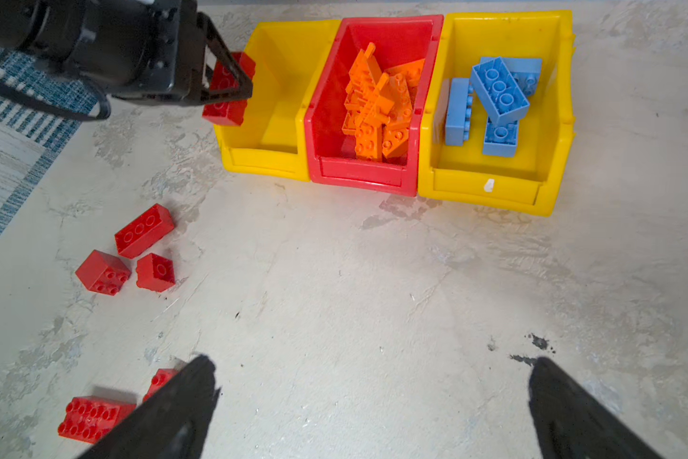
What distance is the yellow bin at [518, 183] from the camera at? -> About 11.1 in.
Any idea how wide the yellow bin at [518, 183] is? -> About 4.8 in.
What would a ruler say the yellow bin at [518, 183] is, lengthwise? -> About 7.1 in.
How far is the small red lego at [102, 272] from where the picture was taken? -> About 14.7 in.
